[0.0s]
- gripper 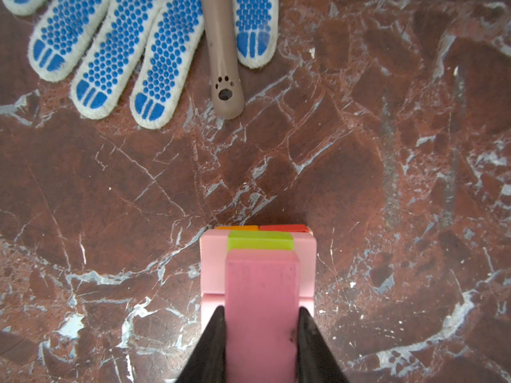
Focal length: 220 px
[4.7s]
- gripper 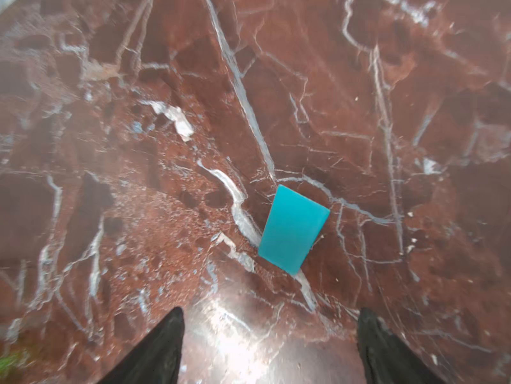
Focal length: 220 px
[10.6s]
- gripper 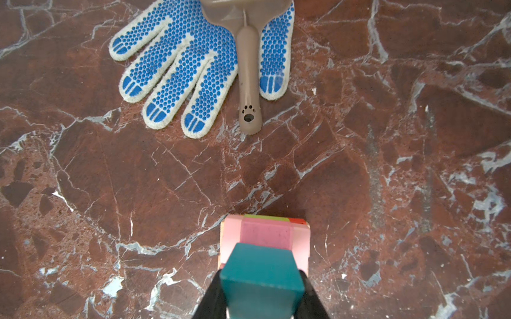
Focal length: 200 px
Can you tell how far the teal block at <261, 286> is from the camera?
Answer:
75mm
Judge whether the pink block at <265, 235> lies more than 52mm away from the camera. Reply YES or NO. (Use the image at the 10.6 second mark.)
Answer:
YES
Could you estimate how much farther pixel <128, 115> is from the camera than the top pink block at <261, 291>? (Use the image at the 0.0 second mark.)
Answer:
68mm
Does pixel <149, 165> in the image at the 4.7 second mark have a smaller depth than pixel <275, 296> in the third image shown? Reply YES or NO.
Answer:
NO
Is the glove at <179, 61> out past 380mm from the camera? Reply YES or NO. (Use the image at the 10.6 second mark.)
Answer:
NO
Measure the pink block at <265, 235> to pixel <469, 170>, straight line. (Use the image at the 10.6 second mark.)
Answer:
195mm
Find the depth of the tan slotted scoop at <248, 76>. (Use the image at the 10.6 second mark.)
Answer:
184mm
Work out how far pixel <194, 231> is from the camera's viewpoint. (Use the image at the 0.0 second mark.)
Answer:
157mm
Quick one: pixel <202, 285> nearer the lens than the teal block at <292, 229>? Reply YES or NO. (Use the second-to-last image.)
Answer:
NO
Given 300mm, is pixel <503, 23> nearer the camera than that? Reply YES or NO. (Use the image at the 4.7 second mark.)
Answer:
YES
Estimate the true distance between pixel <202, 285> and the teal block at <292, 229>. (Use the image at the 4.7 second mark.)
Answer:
78mm
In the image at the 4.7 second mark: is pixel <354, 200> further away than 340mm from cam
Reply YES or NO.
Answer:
NO
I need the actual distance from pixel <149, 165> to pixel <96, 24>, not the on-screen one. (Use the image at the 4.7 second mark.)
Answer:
143mm
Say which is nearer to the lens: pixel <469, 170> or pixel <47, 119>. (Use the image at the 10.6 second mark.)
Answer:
Pixel <469, 170>
